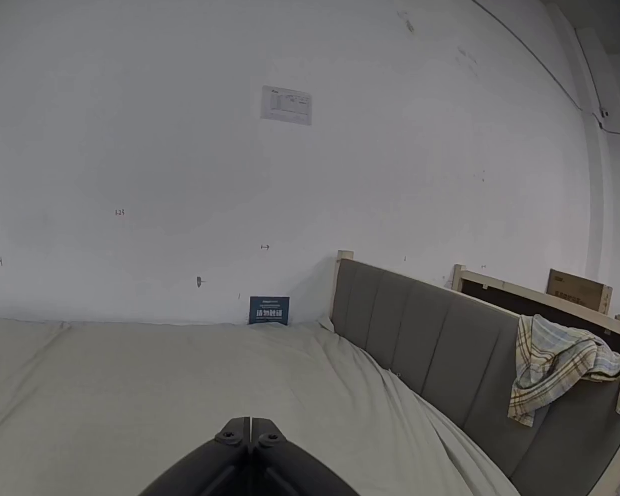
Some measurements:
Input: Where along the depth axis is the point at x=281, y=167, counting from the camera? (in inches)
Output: 47.0 inches
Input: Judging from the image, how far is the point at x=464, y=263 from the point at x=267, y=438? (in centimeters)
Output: 185.1 centimeters
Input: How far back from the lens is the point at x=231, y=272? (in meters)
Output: 1.150 meters
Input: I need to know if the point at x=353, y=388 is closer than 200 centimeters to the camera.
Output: yes
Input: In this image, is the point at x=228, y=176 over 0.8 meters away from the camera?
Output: yes
